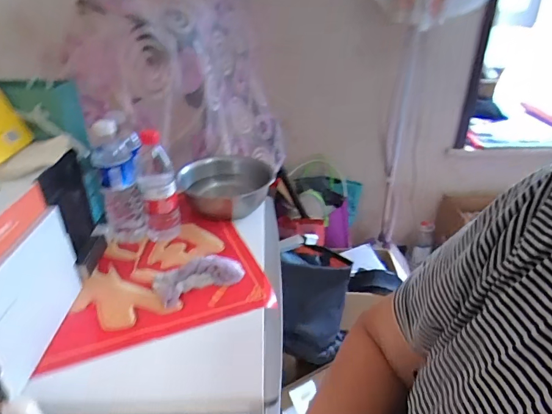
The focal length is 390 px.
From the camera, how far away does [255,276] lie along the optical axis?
2.095 feet

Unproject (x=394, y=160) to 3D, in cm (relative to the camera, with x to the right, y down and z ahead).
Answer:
(53.2, -20.8, 177.1)

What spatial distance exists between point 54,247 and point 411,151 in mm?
1557

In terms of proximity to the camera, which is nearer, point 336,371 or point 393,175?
point 336,371

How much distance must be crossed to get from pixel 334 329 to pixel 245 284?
2.323 ft

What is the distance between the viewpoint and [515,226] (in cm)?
26.3

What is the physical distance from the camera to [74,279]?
596 mm

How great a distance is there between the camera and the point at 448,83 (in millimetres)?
1695

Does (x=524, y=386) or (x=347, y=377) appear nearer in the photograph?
(x=524, y=386)

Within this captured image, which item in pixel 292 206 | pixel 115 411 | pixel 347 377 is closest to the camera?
pixel 347 377

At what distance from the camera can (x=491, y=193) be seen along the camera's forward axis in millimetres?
1911

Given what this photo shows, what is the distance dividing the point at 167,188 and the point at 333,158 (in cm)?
132.9

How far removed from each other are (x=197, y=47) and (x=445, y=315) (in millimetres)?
674

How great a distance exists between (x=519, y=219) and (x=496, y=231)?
17 millimetres

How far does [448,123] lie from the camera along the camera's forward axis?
178.5 cm

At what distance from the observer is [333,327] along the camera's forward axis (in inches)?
48.74

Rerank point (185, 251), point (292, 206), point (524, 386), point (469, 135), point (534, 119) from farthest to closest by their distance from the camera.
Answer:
point (534, 119) → point (469, 135) → point (292, 206) → point (185, 251) → point (524, 386)

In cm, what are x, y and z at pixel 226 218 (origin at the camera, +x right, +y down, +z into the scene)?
(-9.8, 2.3, 77.5)

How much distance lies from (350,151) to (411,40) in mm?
596

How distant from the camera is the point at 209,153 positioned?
88.2cm

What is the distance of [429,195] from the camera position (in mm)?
1846

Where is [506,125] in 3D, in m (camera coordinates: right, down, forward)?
(1.199, -0.424, 2.046)

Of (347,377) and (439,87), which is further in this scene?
(439,87)
